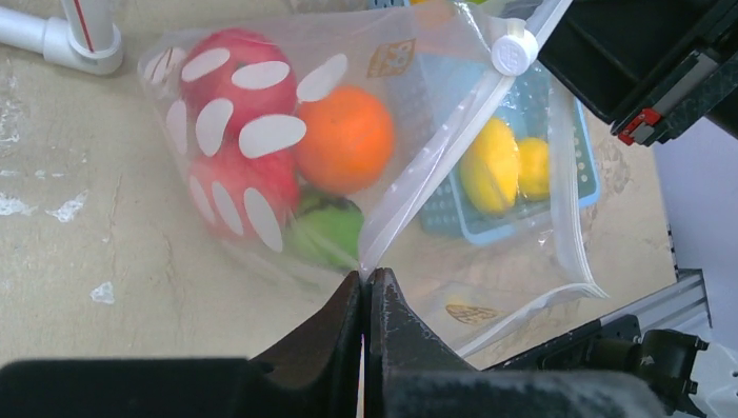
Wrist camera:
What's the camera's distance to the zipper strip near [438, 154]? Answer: 15.4 cm
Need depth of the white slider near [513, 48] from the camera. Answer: 15.9 cm
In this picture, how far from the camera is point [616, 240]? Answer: 64.7 cm
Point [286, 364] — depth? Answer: 7.4 cm
